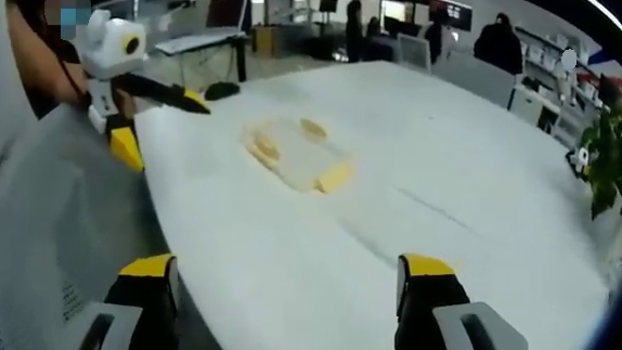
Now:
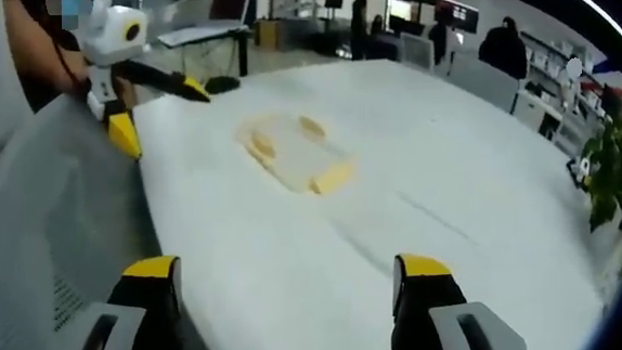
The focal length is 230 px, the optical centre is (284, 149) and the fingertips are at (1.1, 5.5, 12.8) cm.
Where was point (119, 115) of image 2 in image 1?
[121, 129]
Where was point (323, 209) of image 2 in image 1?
[327, 207]
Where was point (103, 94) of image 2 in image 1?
[104, 108]
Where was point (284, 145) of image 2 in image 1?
[287, 147]
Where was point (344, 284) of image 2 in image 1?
[351, 278]
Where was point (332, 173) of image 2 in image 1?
[333, 172]
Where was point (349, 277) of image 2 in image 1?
[356, 272]
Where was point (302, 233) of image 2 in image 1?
[309, 231]
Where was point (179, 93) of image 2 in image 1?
[179, 105]
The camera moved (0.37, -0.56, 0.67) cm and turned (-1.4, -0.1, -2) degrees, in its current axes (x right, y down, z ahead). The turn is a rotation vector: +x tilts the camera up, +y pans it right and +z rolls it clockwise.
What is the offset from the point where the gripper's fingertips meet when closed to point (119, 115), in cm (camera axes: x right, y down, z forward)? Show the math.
In image 1: (121, 129)
Lens distortion: too large to triangulate
Estimated depth ≈ 18.3 cm
Right of the camera ≈ -16.3 cm
Down from the camera ≈ -3.3 cm
From the fingertips = (right, down, depth) - fingertips = (-16.3, -3.3, 18.3) - (1.1, 5.5, 12.8) = (-17.4, -8.8, 5.5) cm
Between the fingers? no
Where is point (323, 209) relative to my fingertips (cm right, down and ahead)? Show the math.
In image 1: (327, 207)
Lens distortion: small
Corrected for the turn = (327, 207) rotated by (1.4, 0.1, 2) degrees = (325, 203)
Parallax in y = 203 - 209 = -6 px, too small to triangulate
Estimated depth ≈ 25.9 cm
Right of the camera ≈ 4.5 cm
Down from the camera ≈ 7.1 cm
From the fingertips = (right, down, depth) - fingertips = (4.5, 7.1, 25.9) - (1.1, 5.5, 12.8) = (3.4, 1.6, 13.1) cm
Between the fingers? no
